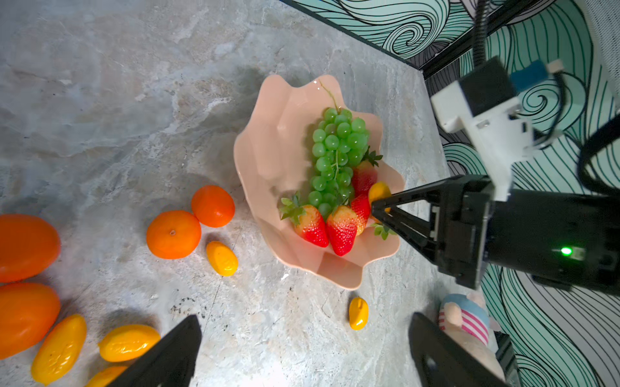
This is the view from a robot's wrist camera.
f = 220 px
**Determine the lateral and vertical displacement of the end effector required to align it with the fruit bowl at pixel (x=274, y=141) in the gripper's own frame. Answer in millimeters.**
Left by 36 mm and up by 24 mm

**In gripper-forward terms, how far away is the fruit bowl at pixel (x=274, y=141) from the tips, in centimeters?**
~21.7 cm

